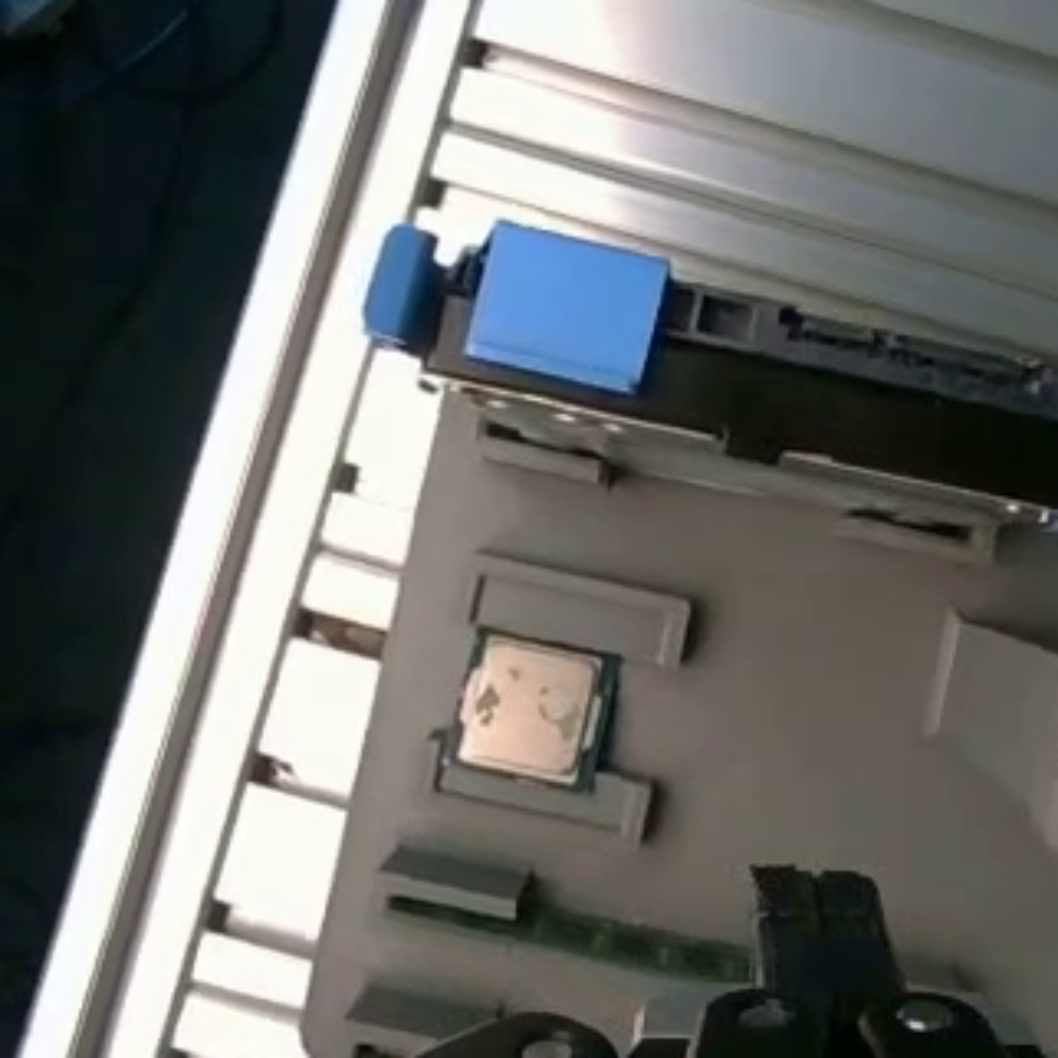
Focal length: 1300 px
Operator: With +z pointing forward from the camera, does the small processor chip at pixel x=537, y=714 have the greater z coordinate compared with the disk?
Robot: yes
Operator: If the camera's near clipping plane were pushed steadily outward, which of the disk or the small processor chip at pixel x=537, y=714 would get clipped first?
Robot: the disk
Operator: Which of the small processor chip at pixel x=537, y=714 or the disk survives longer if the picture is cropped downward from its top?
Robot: the small processor chip
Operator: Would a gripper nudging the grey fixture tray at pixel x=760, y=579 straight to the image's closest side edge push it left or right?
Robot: right
